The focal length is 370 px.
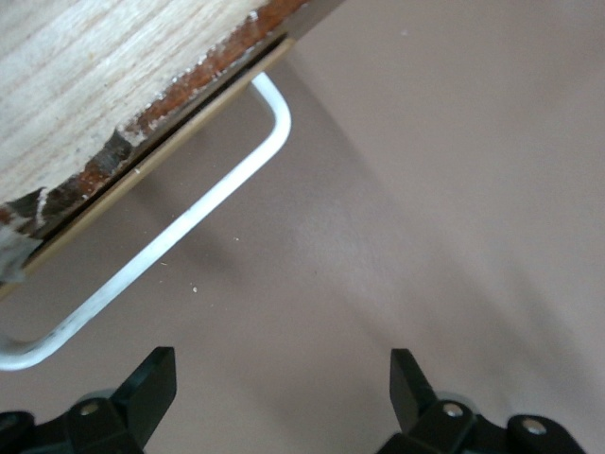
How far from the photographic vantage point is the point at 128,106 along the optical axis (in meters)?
0.12

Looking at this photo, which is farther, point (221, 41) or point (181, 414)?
point (181, 414)

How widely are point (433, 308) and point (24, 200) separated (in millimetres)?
336

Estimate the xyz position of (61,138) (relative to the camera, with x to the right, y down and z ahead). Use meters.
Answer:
(-0.083, -0.031, 0.123)

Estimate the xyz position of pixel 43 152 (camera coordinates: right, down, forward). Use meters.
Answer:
(-0.089, -0.027, 0.123)

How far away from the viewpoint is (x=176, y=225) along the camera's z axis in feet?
0.51

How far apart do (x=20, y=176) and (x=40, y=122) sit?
2.0cm

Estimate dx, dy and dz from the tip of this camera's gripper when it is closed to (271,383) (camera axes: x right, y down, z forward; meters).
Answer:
(-0.020, 0.073, 0.161)

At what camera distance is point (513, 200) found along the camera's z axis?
37.2cm

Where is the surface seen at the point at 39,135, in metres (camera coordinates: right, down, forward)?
(-0.091, -0.033, 0.124)

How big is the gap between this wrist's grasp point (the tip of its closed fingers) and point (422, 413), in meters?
0.07

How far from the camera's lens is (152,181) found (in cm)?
29.1

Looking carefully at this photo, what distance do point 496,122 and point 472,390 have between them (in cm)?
27.3

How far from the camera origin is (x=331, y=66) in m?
0.32

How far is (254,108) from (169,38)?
7.52 inches

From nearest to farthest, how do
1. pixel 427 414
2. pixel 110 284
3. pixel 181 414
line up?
pixel 427 414
pixel 110 284
pixel 181 414

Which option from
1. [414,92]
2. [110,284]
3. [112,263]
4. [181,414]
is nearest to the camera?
[110,284]

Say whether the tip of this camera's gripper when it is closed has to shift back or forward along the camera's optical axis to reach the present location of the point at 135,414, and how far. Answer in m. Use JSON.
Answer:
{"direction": "back", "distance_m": 0.047}

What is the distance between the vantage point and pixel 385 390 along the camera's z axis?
352 mm

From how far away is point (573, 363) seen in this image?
1.333 ft

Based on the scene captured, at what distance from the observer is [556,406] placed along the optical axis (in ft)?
1.33

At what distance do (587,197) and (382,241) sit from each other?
24.5 centimetres

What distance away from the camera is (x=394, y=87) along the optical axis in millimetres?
333

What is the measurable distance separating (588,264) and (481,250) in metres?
0.14

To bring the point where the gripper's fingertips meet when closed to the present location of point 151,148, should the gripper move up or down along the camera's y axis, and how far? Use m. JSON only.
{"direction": "up", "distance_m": 0.092}

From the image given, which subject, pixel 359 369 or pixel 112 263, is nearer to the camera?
pixel 112 263

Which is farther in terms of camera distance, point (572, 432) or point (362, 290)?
point (572, 432)
